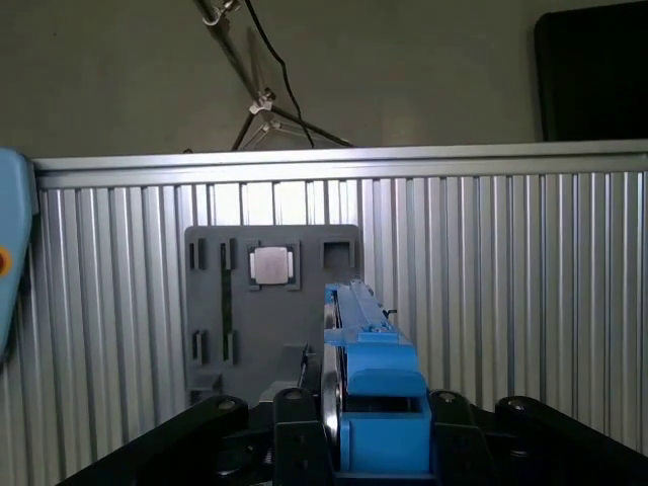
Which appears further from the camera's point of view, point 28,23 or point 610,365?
point 28,23

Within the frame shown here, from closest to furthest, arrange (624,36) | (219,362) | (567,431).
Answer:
(567,431)
(219,362)
(624,36)

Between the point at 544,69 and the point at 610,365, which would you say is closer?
the point at 610,365

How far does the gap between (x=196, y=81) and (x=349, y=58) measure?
19.13 inches

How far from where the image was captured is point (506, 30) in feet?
4.181

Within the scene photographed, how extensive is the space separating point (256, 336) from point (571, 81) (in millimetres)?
1229

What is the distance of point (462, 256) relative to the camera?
0.484m

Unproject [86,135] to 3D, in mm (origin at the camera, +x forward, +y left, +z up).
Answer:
(1252, 747, 358)

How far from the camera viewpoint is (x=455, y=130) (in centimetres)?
124.7

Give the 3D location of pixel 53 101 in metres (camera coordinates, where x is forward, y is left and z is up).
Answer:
(1.257, 0.858, 0.466)

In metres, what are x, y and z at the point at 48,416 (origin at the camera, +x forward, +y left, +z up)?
(0.475, 0.330, -0.201)

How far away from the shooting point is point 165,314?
47.7 cm

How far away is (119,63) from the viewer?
1.253 metres

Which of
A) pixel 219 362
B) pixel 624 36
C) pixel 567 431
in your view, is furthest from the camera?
pixel 624 36

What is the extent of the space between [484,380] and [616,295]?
0.625 ft

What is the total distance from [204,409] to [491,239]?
1.472 feet

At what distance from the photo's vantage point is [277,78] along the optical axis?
1251 mm

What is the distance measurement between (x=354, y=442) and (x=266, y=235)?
0.374 m

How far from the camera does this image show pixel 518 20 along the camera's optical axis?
1.279 meters

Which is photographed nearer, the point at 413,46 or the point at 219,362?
the point at 219,362

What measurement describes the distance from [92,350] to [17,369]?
0.093 m

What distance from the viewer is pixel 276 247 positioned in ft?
1.496

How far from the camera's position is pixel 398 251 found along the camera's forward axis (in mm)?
482
